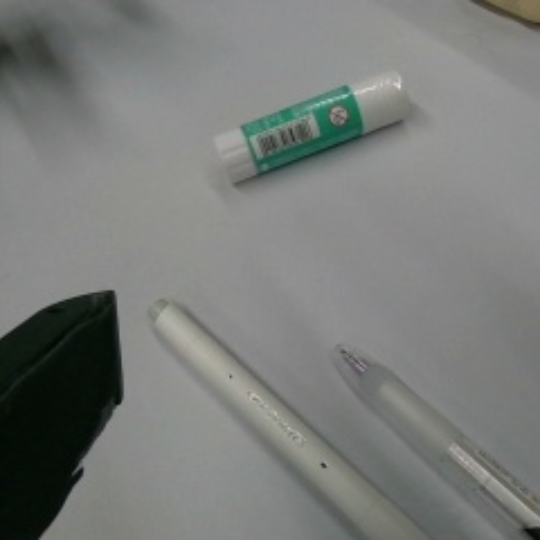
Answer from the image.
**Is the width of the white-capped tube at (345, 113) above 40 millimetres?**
No

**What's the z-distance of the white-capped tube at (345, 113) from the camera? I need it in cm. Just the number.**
23.7

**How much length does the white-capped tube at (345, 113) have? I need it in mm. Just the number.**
94

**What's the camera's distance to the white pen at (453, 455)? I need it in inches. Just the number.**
6.5

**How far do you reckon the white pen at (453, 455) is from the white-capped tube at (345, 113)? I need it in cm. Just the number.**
15.9

